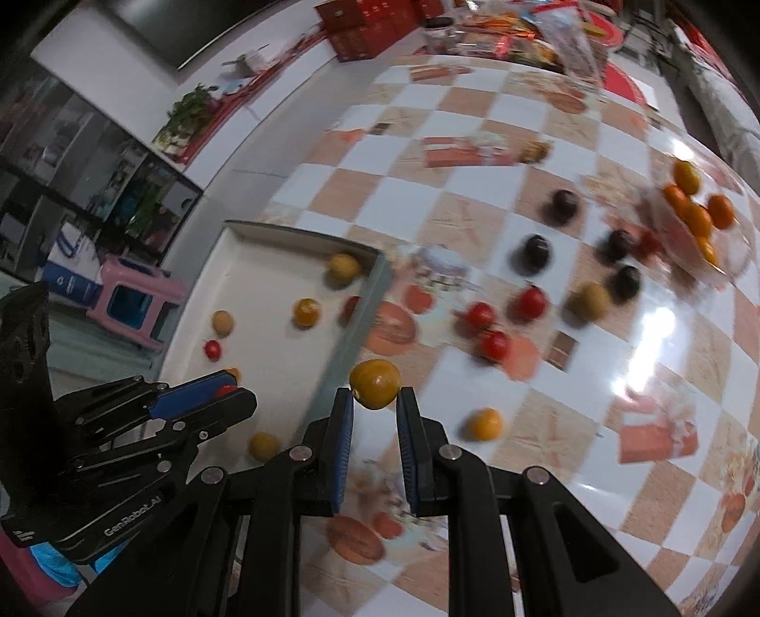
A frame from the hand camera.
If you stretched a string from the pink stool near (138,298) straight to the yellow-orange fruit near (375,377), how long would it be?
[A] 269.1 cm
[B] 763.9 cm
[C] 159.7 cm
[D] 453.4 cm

C

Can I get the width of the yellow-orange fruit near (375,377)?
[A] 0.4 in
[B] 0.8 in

B

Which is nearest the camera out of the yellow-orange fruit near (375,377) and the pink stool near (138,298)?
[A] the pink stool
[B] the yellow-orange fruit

B

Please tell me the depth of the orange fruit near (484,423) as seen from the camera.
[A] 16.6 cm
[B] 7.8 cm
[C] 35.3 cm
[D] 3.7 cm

A

